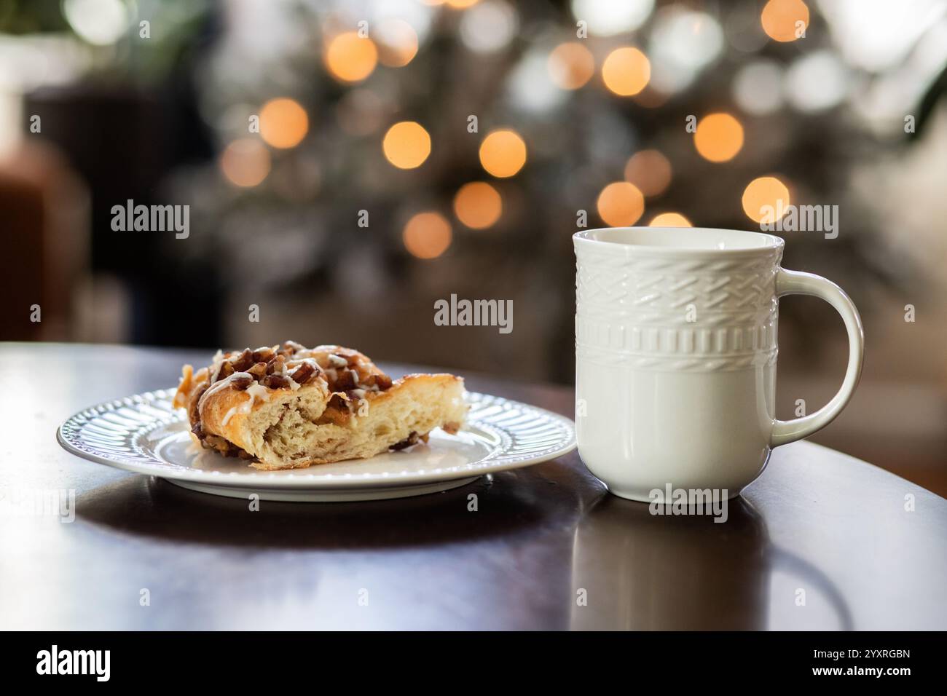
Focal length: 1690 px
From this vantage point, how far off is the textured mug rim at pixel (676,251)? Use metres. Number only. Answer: 0.672
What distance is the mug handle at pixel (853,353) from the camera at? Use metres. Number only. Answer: 0.702
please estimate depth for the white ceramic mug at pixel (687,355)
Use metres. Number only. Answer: 0.679
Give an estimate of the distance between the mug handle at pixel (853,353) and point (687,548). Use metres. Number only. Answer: 0.123
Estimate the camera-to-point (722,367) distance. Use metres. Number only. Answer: 0.681
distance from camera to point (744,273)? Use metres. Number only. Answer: 0.682
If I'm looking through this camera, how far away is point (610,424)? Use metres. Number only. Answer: 0.693
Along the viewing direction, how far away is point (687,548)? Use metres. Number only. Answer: 0.641
